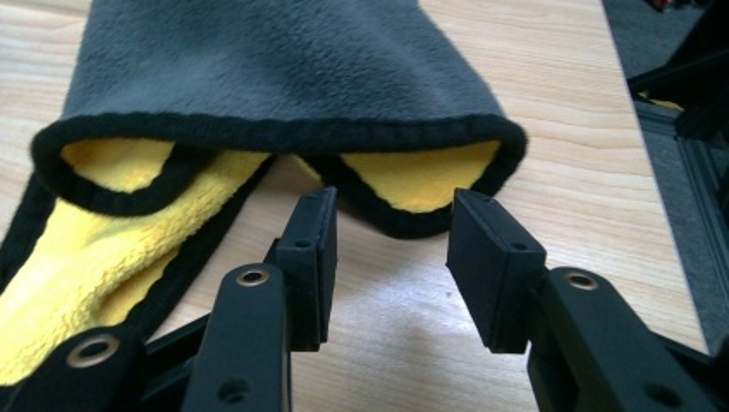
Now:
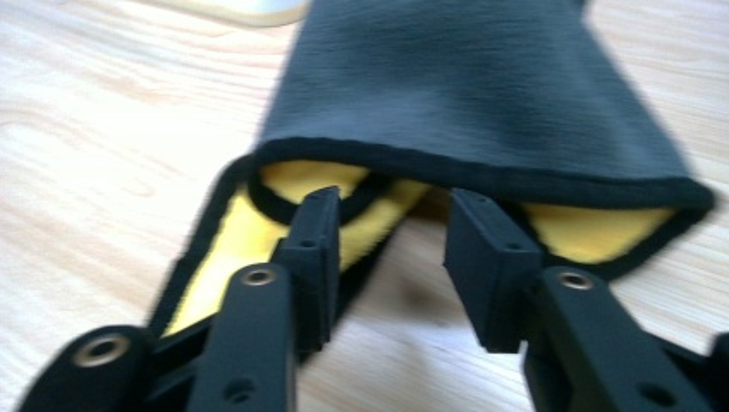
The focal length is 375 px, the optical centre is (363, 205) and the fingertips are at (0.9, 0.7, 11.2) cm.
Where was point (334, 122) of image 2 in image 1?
[130, 97]
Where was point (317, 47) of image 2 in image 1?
[109, 19]
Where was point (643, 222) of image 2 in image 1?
[470, 165]
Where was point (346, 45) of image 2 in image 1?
[137, 14]
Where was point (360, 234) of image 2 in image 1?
[184, 213]
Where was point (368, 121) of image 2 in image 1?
[163, 91]
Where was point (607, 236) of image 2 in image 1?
[440, 183]
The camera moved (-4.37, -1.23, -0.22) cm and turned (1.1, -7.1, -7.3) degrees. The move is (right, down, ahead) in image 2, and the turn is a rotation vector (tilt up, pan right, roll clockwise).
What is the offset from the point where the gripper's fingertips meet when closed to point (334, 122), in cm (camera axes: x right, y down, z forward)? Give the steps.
Same point in image 1: (130, 97)
Lens distortion: small
With the camera's turn undone = (130, 97) rotated by (-1.1, 7.1, 7.3) degrees = (205, 87)
Disparity in x = 205 - 334 = -129 px
Pixels from centre = 205 - 363 = -158 px
Depth = (focal length * move right - pixels from centre * move ahead) / disparity = (375 * (-4.37) - (-158) * (-0.22)) / (-129) = (-1638.75 - 34.76) / (-129) = -1673.51 / (-129) = 13.0 cm
Right of the camera = (x - centre x) * depth / focal length = (334 - 363) * 13.0 / 375 = -1.0 cm
Down from the camera = (y - centre y) * depth / focal length = (122 - 205) * 13.0 / 375 = -2.9 cm
Offset = (right, down, depth) - fingertips = (-1.0, -2.9, 13.0) - (0.9, 0.7, 11.2) = (-1.9, -3.6, 1.8) cm
Would the fingertips close on that exact spot? no
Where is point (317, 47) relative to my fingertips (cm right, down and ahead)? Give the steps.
Same point in image 1: (109, 19)
Lens distortion: small
With the camera's turn undone = (109, 19) rotated by (-1.1, 7.1, 7.3) degrees = (196, 14)
Disparity in x = 196 - 317 = -121 px
Pixels from centre = 196 - 363 = -167 px
Depth = (focal length * move right - pixels from centre * move ahead) / disparity = (375 * (-4.37) - (-167) * (-0.22)) / (-121) = (-1638.75 - 36.74) / (-121) = -1675.49 / (-121) = 13.8 cm
Right of the camera = (x - centre x) * depth / focal length = (317 - 363) * 13.8 / 375 = -1.7 cm
Down from the camera = (y - centre y) * depth / focal length = (47 - 205) * 13.8 / 375 = -5.8 cm
Offset = (right, down, depth) - fingertips = (-1.7, -5.8, 13.8) - (0.9, 0.7, 11.2) = (-2.6, -6.5, 2.6) cm
Would the fingertips close on that exact spot? no
